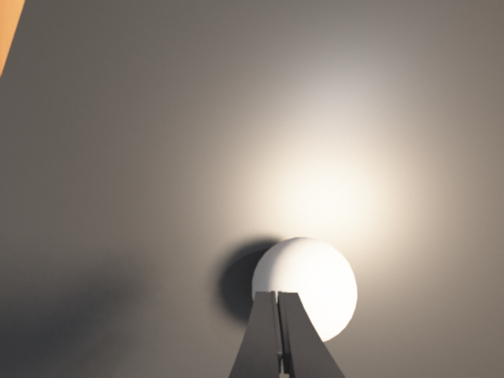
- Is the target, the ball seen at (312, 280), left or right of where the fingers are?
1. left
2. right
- 2.
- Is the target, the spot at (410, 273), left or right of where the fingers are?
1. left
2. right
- 2.
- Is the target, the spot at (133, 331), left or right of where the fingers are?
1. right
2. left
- 2.
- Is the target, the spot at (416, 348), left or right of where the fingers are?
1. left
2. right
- 2.
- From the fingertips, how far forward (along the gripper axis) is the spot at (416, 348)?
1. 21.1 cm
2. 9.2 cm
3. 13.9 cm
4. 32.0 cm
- 2.
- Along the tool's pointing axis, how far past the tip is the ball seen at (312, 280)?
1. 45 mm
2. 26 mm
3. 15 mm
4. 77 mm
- 1.
